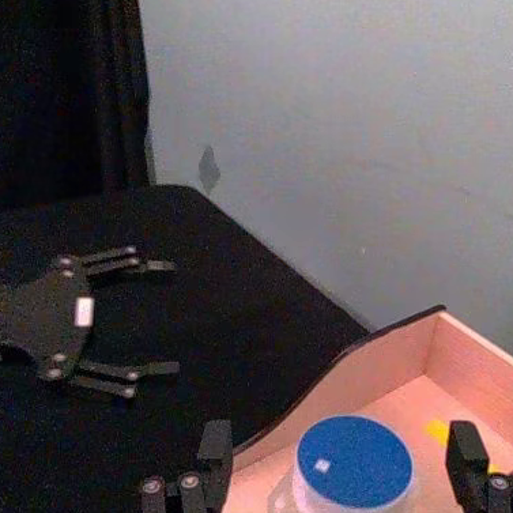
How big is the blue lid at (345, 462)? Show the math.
Real span ≈ 4.9 cm
Edges: (298, 462), (411, 462)
Span in pixels = 411 - 298 = 113 px
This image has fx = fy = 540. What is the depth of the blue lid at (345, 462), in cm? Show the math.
Depth = focal length * real span / span in pixels = 540 * 4.9 / 113 = 23.4 cm
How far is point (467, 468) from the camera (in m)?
0.146
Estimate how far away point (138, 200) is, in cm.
77.3
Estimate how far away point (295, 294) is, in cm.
60.0
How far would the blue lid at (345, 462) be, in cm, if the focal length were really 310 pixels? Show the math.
Depth = focal length * real span / span in pixels = 310 * 4.9 / 113 = 13.4 cm
